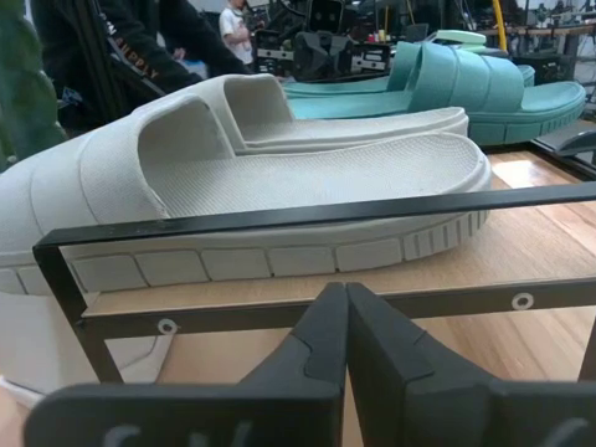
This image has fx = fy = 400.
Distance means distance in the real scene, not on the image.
- What's the spatial distance between pixel (96,335) and pixel (36,71)?
- 19 cm
- depth of pixel (36,71)
- 25 cm
- camera to pixel (96,335) distance pls
- 15 cm
